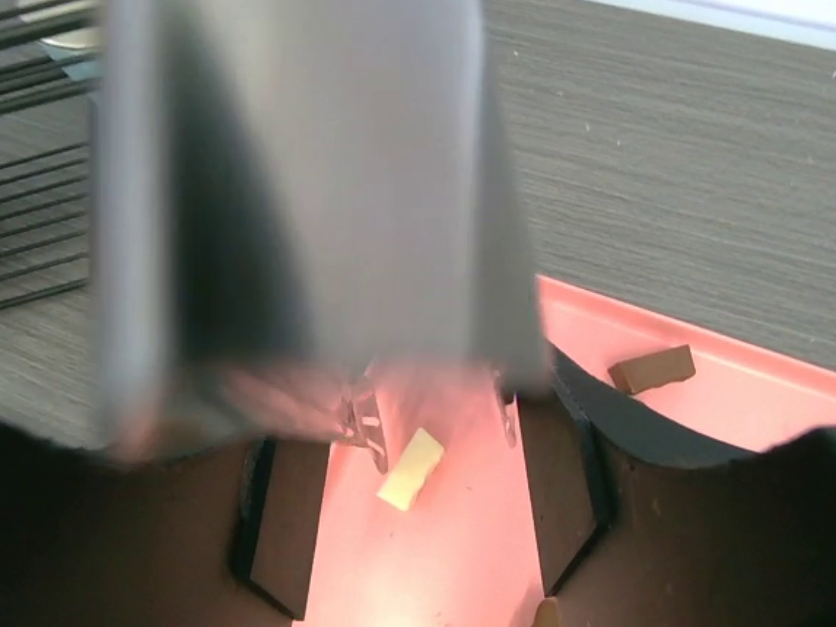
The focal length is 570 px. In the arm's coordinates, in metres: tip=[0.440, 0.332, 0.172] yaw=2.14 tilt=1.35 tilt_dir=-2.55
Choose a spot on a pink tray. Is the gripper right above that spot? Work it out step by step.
Pink tray: at (453, 562)
Spot straight below the gripper: (458, 449)
Gap right in the image ≈ -0.003 m
Gap up in the image ≈ -0.049 m
Image right, in the arm's axes = (cos(yaw), sin(yaw)) = (cos(2.14), sin(2.14)) = (-0.539, 0.842)
Image up, in the arm's axes = (-sin(yaw), cos(yaw)) = (-0.842, -0.539)
Move = gap right × image right + gap up × image up = -0.003 × (-0.539, 0.842) + (-0.049) × (-0.842, -0.539) = (0.043, 0.024) m
Goal = tip + move = (0.440, 0.332) + (0.043, 0.024) = (0.483, 0.356) m
Length of the move = √(0.043² + 0.024²) = 0.049 m
Lined up (within 0.02 m)? 0.049 ≥ 0.02, so no
